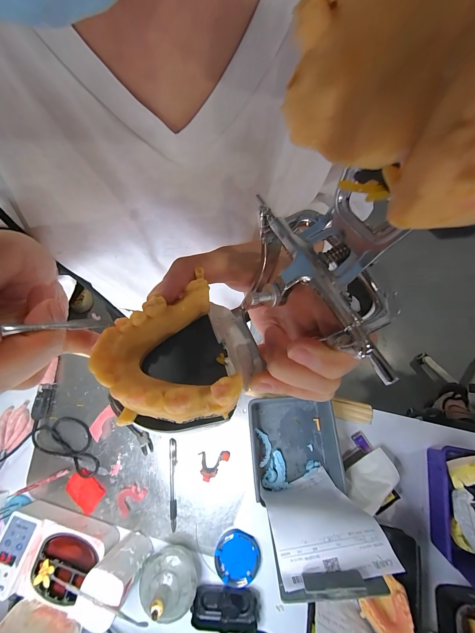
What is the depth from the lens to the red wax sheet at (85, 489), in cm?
51.0
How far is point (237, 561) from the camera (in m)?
0.443
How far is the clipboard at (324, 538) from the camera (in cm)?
39.1
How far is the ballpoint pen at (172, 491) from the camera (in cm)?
50.2
